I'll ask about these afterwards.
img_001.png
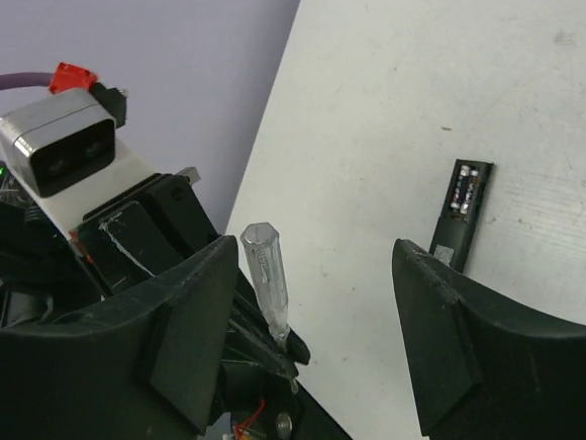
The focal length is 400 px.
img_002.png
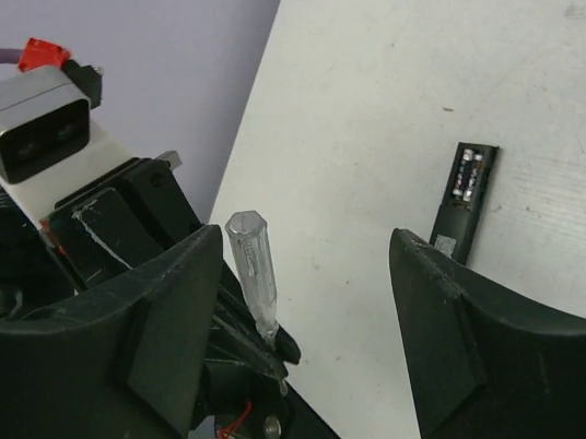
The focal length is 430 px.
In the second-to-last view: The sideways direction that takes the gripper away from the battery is left.
